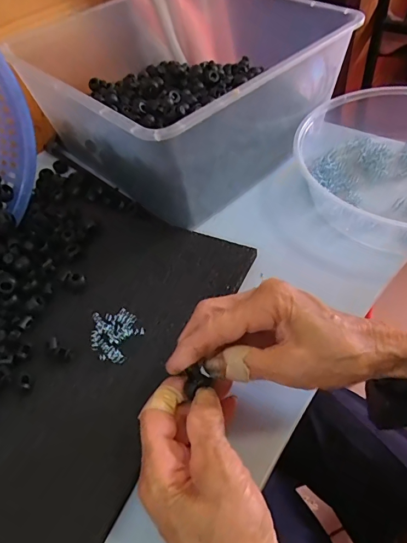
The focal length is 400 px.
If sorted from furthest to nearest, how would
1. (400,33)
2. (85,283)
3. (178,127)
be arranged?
(400,33), (85,283), (178,127)

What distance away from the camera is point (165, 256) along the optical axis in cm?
39.9

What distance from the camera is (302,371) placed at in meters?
0.24

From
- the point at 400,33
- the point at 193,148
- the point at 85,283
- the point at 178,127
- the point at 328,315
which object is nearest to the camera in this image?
the point at 328,315

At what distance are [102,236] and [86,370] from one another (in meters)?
0.14

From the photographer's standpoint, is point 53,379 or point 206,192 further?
point 206,192

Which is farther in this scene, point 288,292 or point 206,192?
point 206,192

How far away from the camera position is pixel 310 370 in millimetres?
237

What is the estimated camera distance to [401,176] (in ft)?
1.47

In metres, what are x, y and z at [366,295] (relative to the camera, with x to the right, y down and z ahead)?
(0.150, 0.022, 0.364)

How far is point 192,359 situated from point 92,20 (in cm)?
47.5

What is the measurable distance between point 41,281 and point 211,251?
0.16 meters

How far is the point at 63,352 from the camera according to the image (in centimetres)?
33.4

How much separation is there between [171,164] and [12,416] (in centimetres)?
23.2

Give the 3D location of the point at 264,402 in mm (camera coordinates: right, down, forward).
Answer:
(46, 96, 299)

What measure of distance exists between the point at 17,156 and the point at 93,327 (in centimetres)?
20.8

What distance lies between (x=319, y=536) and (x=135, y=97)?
0.54 meters

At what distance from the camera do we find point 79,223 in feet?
1.41

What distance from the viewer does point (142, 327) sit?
1.134ft

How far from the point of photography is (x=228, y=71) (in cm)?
50.8

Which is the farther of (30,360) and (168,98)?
(168,98)

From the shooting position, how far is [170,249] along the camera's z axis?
0.41 metres

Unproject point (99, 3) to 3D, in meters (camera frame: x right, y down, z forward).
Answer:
(-0.135, -0.352, 0.521)
